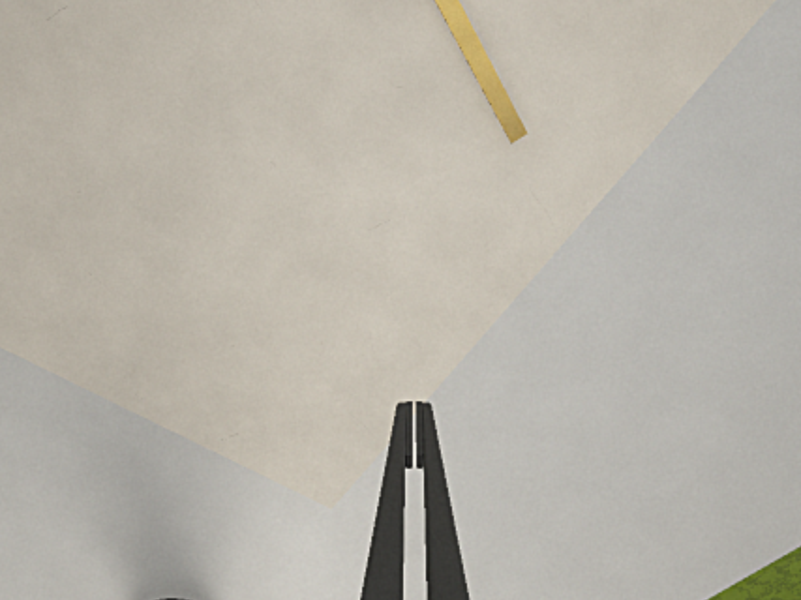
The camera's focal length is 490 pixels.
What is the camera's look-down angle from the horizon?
64°

